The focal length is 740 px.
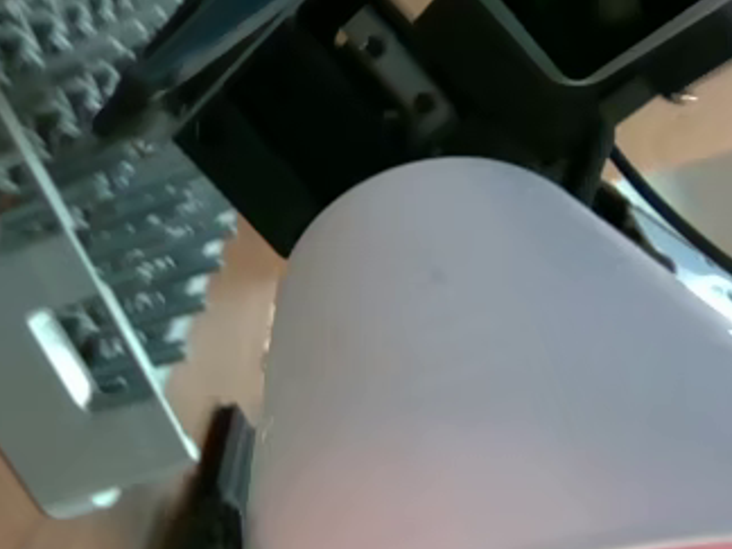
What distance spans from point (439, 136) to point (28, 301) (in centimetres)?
23.0

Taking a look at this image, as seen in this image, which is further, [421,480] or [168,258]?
[168,258]

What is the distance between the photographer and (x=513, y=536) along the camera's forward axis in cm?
5.1

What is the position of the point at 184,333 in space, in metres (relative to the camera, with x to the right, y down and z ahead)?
(-0.126, 0.041, 0.494)

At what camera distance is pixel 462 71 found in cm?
19.4

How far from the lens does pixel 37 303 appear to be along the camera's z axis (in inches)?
13.06

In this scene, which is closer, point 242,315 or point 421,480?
point 421,480

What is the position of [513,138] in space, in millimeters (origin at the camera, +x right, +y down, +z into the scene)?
(37, -35, 197)

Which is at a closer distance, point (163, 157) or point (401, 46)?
point (401, 46)

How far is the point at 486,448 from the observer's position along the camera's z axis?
0.059m

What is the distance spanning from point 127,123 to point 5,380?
0.914ft

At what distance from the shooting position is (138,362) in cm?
35.7

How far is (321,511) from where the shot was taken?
62 mm

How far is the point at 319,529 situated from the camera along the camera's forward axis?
2.39 inches

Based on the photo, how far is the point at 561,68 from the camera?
0.183 m

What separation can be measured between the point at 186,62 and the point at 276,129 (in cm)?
7.2

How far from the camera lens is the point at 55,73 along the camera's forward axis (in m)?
0.497

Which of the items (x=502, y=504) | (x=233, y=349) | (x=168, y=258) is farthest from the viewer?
(x=233, y=349)

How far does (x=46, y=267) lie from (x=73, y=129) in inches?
8.19

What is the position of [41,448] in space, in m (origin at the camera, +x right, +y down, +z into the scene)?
(-0.173, 0.094, 0.371)

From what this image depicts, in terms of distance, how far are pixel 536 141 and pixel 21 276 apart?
244 millimetres

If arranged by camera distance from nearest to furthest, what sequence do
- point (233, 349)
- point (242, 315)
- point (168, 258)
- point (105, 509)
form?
point (105, 509)
point (168, 258)
point (233, 349)
point (242, 315)

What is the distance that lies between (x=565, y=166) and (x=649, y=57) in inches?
1.39
